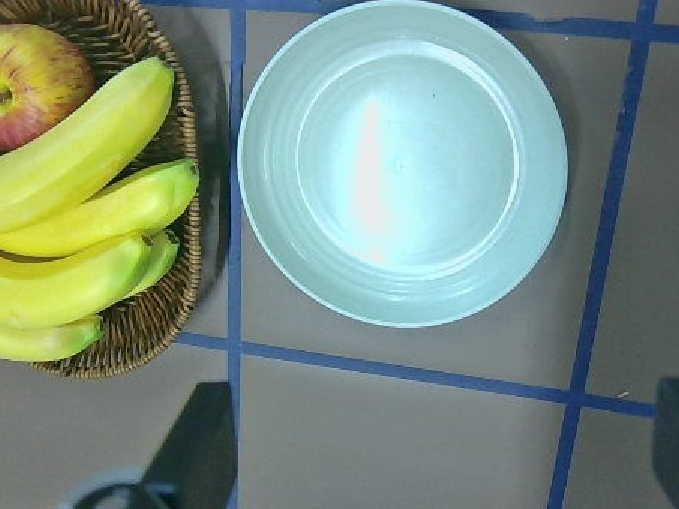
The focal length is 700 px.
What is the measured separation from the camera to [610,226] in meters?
0.415

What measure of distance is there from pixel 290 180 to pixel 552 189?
160 mm

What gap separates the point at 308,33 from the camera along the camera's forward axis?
0.394 metres

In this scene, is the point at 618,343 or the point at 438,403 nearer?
the point at 618,343

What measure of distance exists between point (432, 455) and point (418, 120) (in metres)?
0.239

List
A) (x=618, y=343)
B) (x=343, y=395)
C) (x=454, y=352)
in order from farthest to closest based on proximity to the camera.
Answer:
1. (x=343, y=395)
2. (x=454, y=352)
3. (x=618, y=343)

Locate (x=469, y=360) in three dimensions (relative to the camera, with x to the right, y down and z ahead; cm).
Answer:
(8.7, 7.1, 46.7)

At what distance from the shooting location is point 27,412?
57.3 centimetres

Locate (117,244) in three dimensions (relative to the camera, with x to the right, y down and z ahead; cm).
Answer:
(-12.7, -0.6, 41.5)

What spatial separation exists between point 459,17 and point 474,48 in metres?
0.021

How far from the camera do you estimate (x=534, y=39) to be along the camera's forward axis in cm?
39.0

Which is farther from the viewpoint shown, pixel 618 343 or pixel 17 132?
pixel 618 343

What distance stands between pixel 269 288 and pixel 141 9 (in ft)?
0.634

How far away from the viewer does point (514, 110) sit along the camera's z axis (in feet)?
1.293

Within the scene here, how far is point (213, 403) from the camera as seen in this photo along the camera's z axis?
13.6 cm

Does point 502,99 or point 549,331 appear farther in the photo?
point 549,331

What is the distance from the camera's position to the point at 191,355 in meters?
0.518

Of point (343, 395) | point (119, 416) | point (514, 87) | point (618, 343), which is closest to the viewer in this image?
point (514, 87)

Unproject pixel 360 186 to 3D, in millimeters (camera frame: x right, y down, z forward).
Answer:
(13, -43, 436)

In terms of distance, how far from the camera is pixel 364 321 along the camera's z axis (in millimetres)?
445

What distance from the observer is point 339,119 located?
16.72 inches

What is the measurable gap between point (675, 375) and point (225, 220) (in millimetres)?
309

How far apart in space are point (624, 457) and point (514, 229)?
18.1 cm
